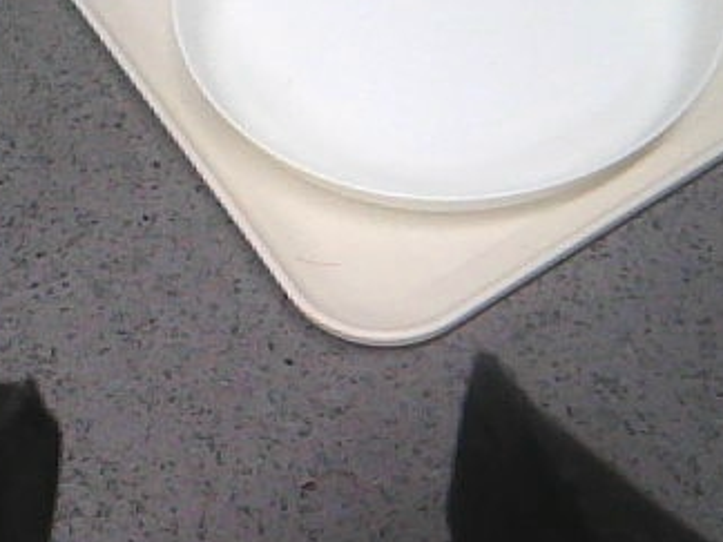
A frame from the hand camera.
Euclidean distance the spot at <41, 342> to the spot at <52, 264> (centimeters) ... 2.7
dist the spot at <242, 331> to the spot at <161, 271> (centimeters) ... 3.4
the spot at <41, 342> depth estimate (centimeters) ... 32.6
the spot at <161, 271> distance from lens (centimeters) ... 33.7
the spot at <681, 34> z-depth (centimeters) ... 36.8
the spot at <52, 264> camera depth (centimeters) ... 33.9
